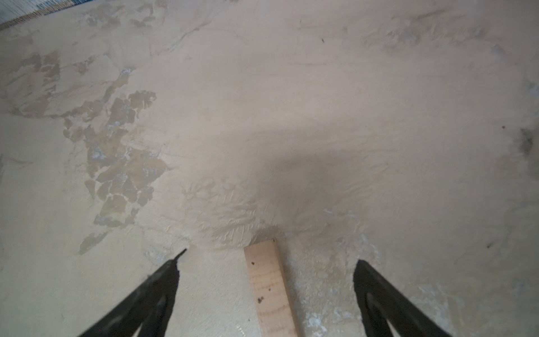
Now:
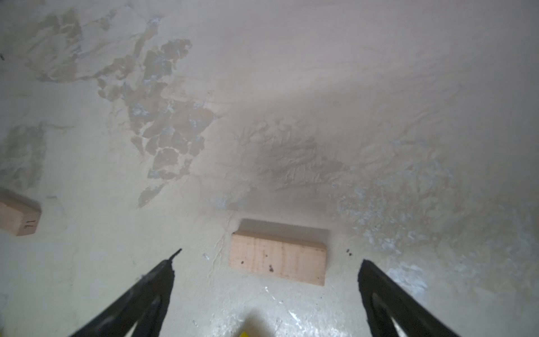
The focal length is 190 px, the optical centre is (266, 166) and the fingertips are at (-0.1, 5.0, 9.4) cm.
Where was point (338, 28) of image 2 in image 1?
[286, 97]
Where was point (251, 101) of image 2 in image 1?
[202, 157]
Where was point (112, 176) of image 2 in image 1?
[59, 218]
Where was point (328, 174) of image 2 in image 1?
[264, 238]
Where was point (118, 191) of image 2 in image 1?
[62, 234]
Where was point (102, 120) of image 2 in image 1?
[60, 160]
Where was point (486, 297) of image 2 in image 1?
out of view
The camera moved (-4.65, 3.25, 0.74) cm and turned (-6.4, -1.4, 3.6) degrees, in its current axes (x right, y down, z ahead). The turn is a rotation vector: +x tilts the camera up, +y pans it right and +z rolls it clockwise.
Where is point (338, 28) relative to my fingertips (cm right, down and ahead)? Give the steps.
In image 1: (286, 97)
Lens distortion: small
Without the rotation = (286, 97) rotated by (6.4, 1.4, -3.6) degrees = (287, 70)
Parallax in x = 287 - 338 = -51 px
Pixels from centre = 287 - 266 = 21 px
Depth = (focal length · move right - pixels from centre · move ahead) / parallax = (190 · (-4.65) - 21 · 0.74) / (-51) = (-883.5 - 15.54) / (-51) = -899.04 / (-51) = 17.6 cm
Right of the camera ≈ 6.6 cm
Down from the camera ≈ -12.0 cm
Offset = (right, down, depth) - fingertips = (6.6, -12.0, 17.6) - (-0.1, 5.0, 9.4) = (6.7, -17.0, 8.2) cm
Between the fingers? no
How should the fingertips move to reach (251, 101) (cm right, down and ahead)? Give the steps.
In image 1: (202, 157)
Lens distortion: small
Without the rotation = (202, 157) rotated by (6.4, 1.4, -3.6) degrees = (205, 140)
Parallax in x = 205 - 251 = -46 px
Pixels from centre = 205 - 266 = -61 px
Depth = (focal length · move right - pixels from centre · move ahead) / parallax = (190 · (-4.65) - (-61) · 0.74) / (-46) = (-883.5 - (-45.14)) / (-46) = -838.36 / (-46) = 18.2 cm
Right of the camera ≈ -1.4 cm
Down from the camera ≈ -5.8 cm
Offset = (right, down, depth) - fingertips = (-1.4, -5.8, 18.2) - (-0.1, 5.0, 9.4) = (-1.3, -10.8, 8.8) cm
Between the fingers? no
